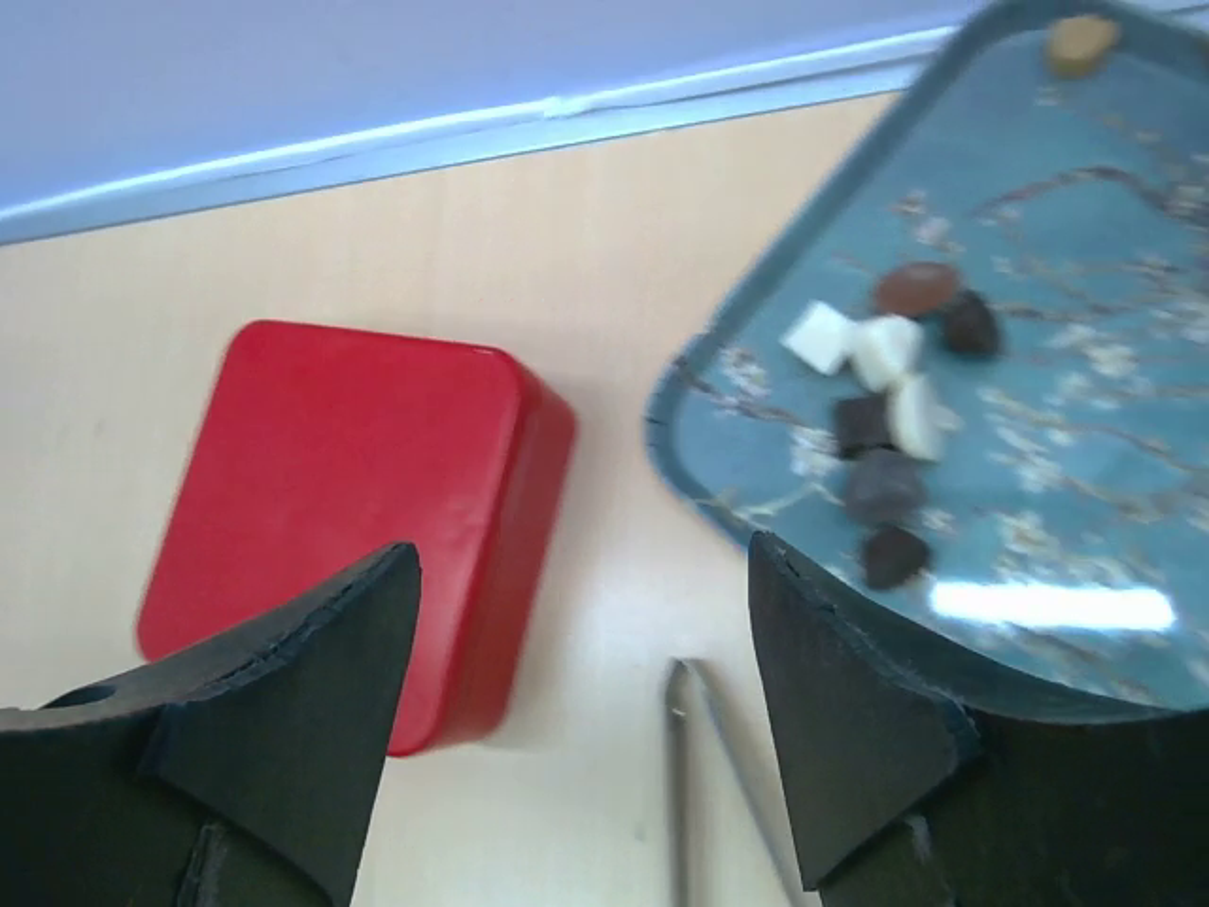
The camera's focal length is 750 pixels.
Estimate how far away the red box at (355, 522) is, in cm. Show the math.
Actual size: about 18.7 cm
Opposite edges: (189, 467), (537, 583)
Apparent size = sqrt((537 - 189)^2 + (583 - 467)^2) = 367 px
Distance = focal length * actual size / apparent size = 750 * 18.7 / 367 = 38.2 cm
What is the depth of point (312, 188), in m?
0.50
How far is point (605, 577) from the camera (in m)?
0.37
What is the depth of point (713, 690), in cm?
33.8
